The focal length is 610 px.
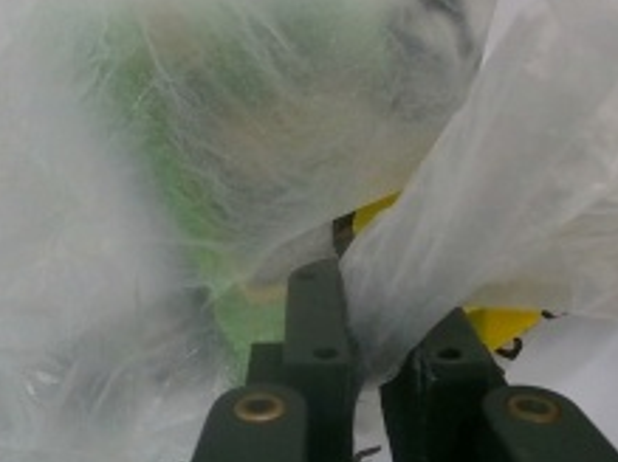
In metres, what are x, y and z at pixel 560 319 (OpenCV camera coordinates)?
(0.091, 0.032, 0.220)

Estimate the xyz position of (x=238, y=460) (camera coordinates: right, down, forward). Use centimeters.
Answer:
(-0.7, 2.4, 6.1)

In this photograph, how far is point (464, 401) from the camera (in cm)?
7.4

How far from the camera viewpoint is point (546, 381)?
0.675ft

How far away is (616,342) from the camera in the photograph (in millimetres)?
221

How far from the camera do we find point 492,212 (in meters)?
0.085

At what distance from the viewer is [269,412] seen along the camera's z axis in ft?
0.229

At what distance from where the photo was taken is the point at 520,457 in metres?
0.061

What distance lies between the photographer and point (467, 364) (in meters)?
0.075

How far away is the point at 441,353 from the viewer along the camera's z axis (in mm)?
78

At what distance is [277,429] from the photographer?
0.066 m
